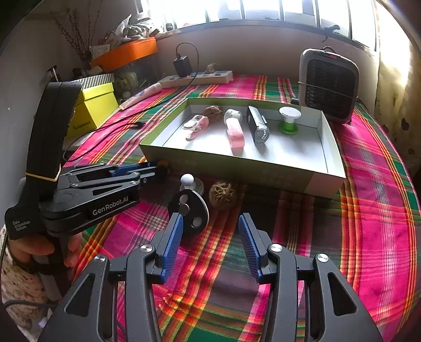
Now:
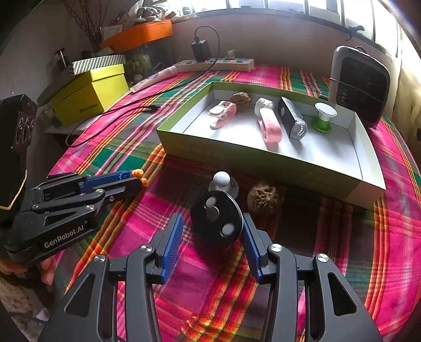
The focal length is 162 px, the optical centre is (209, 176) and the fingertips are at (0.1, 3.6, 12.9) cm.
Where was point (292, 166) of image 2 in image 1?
[254, 167]
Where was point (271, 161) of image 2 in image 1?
[236, 164]
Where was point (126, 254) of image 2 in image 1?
[124, 252]
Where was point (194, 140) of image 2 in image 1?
[171, 152]
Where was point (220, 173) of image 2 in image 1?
[186, 175]
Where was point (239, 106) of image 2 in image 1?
[211, 118]
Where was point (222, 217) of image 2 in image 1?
[191, 212]
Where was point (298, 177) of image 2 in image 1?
[260, 176]
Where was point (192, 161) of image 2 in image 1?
[169, 169]
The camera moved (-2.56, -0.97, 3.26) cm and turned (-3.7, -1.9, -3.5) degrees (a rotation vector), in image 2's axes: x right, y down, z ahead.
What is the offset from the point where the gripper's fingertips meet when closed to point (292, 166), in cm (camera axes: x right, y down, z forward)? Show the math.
Match in image 1: (254, 167)
Lens distortion: too large to triangulate
Estimated depth ≈ 11.8 cm
Right of the camera ≈ 6.6 cm
Down from the camera ≈ -0.8 cm
From the fingertips = (right, down, depth) − fingertips = (6.6, -0.8, 11.8) − (0.1, 3.6, 12.9) = (6.5, -4.4, -1.1) cm
Between the fingers? no
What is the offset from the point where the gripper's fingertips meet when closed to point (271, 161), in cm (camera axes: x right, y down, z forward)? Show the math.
Match in image 1: (236, 164)
Lens distortion: too large to triangulate
Estimated depth ≈ 12.5 cm
Right of the camera ≈ 5.1 cm
Down from the camera ≈ -1.2 cm
From the fingertips = (right, down, depth) − fingertips = (5.1, -1.2, 12.5) − (0.1, 3.6, 12.9) = (5.0, -4.8, -0.4) cm
Between the fingers? no
